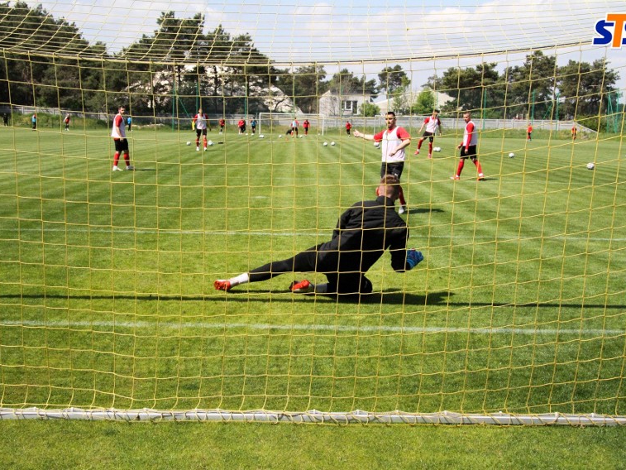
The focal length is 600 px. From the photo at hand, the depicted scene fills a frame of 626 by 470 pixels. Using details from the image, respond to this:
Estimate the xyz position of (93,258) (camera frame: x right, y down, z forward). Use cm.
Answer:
(-290, 31, 792)

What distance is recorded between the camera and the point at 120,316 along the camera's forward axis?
5895mm

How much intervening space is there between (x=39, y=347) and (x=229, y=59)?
292 centimetres

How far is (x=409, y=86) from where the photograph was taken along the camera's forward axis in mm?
5056

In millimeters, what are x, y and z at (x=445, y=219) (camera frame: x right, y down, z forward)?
(2553, -296, 11610)

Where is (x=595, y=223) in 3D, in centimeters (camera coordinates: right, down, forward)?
(510, -22, 1086)

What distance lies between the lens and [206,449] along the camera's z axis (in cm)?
366

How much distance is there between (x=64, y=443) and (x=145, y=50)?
134 inches

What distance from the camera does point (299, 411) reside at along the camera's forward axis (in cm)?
414

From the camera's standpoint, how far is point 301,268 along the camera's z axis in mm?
6214

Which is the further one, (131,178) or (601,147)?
(601,147)

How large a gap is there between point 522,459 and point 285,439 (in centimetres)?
145

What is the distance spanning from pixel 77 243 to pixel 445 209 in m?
7.37

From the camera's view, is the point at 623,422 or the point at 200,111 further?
the point at 200,111

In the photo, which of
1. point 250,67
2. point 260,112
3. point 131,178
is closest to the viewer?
point 250,67

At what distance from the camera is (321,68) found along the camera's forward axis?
5.08 metres

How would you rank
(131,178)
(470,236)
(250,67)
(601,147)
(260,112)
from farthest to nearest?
1. (601,147)
2. (131,178)
3. (470,236)
4. (260,112)
5. (250,67)

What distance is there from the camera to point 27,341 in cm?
517

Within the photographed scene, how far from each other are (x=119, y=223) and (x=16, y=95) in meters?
3.56

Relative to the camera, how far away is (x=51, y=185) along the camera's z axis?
14.7 meters

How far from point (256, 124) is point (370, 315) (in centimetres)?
511

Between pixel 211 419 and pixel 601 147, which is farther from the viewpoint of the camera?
pixel 601 147

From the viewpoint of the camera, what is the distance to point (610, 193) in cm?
1516
